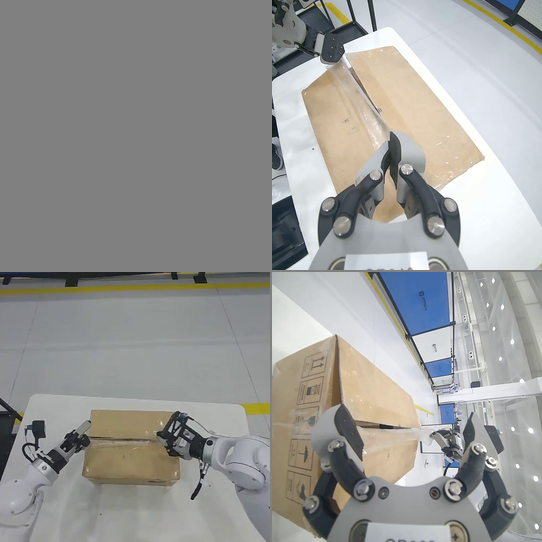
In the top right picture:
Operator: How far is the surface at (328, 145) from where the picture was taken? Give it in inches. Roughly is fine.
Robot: 8in
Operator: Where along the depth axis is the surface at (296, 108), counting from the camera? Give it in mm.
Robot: 410mm
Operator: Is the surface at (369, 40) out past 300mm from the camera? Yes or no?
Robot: Yes
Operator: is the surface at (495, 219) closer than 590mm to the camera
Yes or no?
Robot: Yes
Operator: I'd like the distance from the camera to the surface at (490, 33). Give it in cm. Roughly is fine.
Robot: 141cm
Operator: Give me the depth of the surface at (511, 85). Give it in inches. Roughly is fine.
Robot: 45in
